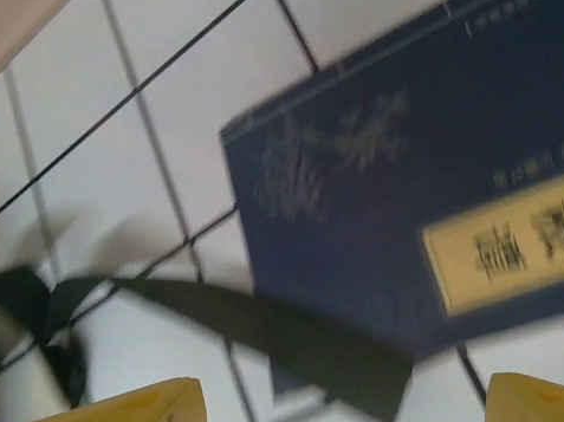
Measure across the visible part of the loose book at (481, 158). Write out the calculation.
Physical size ≈ 12.7 cm
Edge pixels: (436, 6), (530, 321)
Size in pixels = √((530 − 436)² + (321 − 6)²) = 329 px
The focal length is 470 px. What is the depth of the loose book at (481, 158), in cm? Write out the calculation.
Distance = focal length × physical size / size in pixels = 470 × 12.7 / 329 = 18.1 cm
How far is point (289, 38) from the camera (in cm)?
22.7
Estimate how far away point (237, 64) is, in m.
0.239
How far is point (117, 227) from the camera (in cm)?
26.3
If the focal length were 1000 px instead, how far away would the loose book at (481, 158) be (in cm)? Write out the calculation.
Distance = focal length × physical size / size in pixels = 1000 × 12.7 / 329 = 38.6 cm
